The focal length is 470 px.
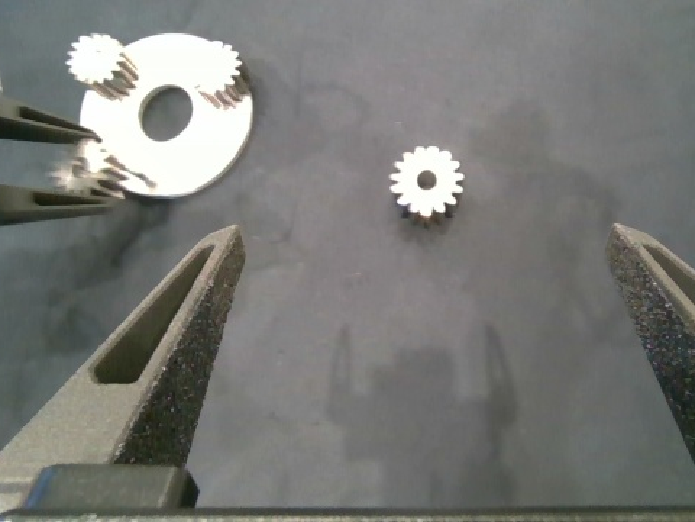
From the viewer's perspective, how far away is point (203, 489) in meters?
0.340

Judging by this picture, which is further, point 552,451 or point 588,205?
point 588,205

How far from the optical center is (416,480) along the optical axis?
31.9 centimetres

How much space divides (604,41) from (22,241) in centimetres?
49.2

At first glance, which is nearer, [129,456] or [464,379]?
[129,456]

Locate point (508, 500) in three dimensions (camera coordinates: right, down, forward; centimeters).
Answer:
(10.9, 16.2, 30.8)

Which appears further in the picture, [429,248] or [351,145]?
[351,145]

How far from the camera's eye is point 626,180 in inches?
13.12

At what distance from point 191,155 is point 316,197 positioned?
10.5 centimetres

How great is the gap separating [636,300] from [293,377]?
10.72 inches

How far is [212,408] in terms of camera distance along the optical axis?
0.349 meters

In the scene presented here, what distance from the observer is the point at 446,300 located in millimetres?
338

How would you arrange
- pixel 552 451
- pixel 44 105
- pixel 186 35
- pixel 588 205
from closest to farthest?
pixel 552 451, pixel 588 205, pixel 186 35, pixel 44 105

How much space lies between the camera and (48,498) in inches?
2.47

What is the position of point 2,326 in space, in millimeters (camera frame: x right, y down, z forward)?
(-269, 52, 386)

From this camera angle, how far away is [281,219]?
367mm

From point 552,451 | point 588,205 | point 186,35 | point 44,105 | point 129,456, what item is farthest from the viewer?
point 44,105

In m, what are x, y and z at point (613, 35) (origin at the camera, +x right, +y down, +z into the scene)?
(0.210, -0.178, 0.355)

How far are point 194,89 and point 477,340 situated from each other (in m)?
0.294

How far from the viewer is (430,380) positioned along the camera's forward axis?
33.0cm

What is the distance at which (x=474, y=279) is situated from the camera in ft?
1.107

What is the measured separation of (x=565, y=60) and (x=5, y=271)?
476 millimetres

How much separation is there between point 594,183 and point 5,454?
1.194 ft
